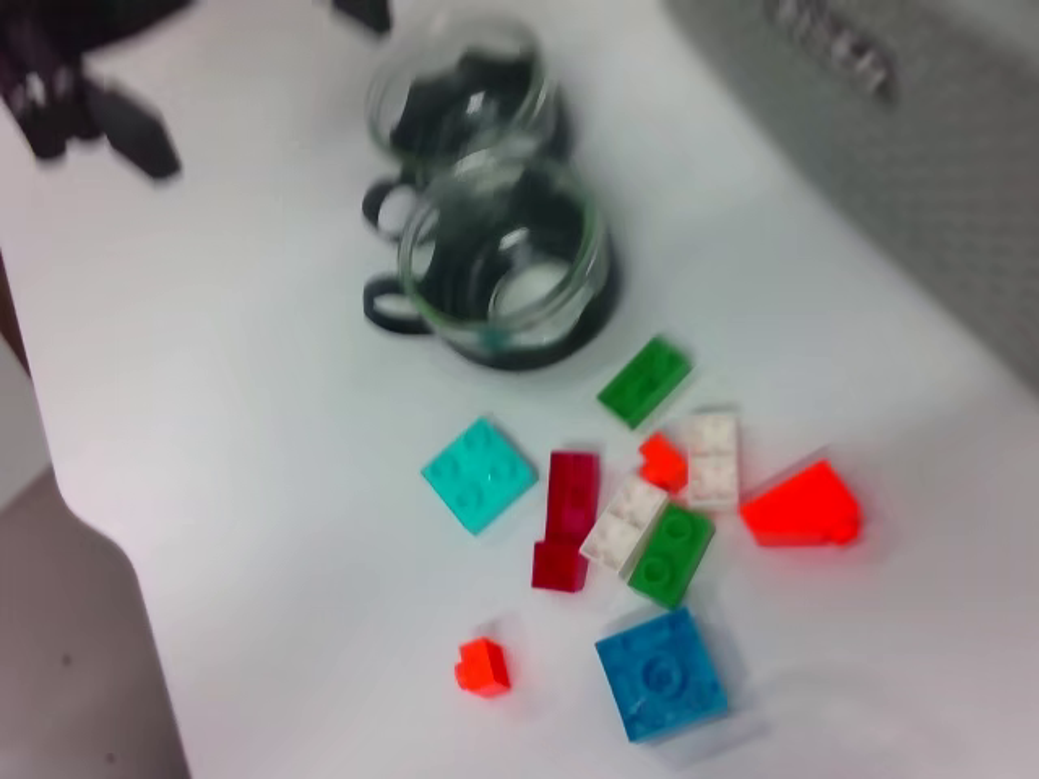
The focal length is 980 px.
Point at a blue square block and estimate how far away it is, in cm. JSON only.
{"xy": [666, 685], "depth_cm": 29.7}
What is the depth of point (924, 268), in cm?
31.5
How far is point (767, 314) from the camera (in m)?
0.35
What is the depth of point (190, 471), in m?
0.41
